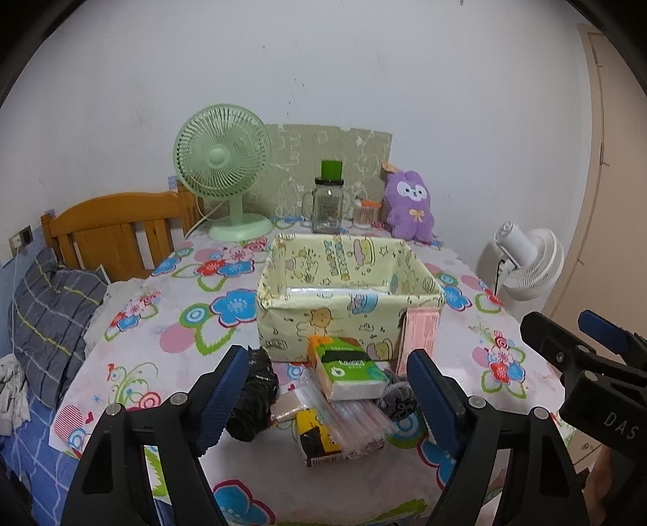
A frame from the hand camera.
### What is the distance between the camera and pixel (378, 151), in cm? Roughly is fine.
Around 65 cm

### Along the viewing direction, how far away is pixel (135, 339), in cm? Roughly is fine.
Around 28 cm

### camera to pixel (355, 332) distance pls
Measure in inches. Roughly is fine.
Around 10 in

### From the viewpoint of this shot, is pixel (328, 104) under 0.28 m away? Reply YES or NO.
NO

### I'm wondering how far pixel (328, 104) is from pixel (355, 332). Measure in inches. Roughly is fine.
Around 25 in

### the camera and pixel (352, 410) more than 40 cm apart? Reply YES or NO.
NO

